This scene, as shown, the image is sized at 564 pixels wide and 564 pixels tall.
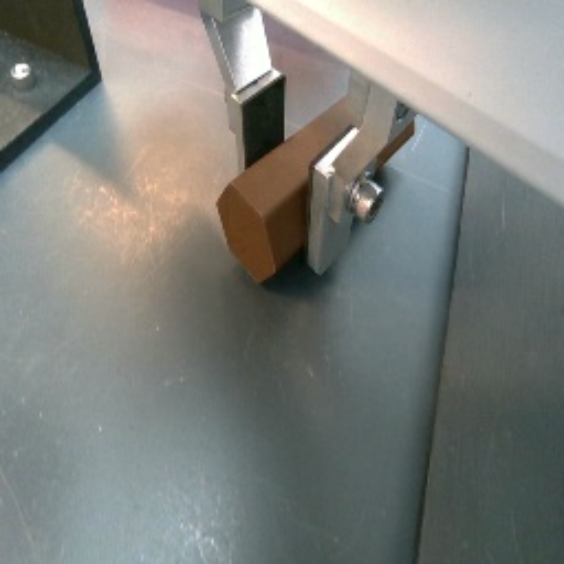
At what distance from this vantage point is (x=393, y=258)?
155 mm

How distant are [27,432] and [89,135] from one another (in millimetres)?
118

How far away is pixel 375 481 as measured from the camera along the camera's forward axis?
0.364ft

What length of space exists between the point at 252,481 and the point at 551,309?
0.102m

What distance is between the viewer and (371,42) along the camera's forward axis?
0.069m

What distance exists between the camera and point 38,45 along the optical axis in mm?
198

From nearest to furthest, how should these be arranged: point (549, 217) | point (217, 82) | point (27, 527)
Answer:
point (27, 527)
point (549, 217)
point (217, 82)

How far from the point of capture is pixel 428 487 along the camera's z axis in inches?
4.07

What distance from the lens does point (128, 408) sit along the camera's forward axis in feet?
0.380

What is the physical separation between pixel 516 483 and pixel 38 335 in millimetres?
156

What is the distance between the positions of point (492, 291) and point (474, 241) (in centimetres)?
2.6

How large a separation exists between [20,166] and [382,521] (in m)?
0.193

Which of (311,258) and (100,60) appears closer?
(311,258)

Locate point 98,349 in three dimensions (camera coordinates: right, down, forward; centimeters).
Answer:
(-6.5, 1.8, 12.5)

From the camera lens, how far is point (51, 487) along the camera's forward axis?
0.339ft

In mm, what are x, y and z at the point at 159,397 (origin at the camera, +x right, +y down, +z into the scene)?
(-40, 30, 118)

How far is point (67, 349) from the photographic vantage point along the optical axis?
0.124 metres

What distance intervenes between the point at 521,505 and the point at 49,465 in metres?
0.133

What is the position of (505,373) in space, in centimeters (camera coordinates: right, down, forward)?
(7.1, 2.1, 10.5)

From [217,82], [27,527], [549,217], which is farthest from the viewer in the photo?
[217,82]

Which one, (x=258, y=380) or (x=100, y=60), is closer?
(x=258, y=380)

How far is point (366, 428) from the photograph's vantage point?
11.9cm
